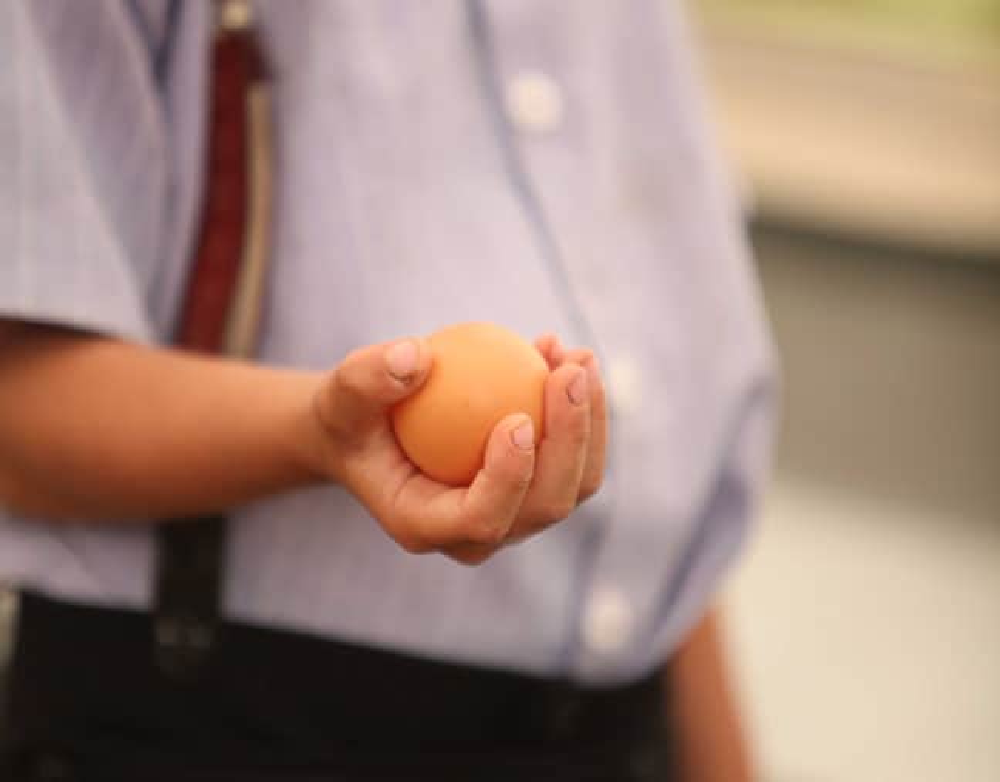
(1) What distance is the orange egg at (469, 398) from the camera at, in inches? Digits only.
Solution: 19.3
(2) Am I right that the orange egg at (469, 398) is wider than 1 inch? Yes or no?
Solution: Yes
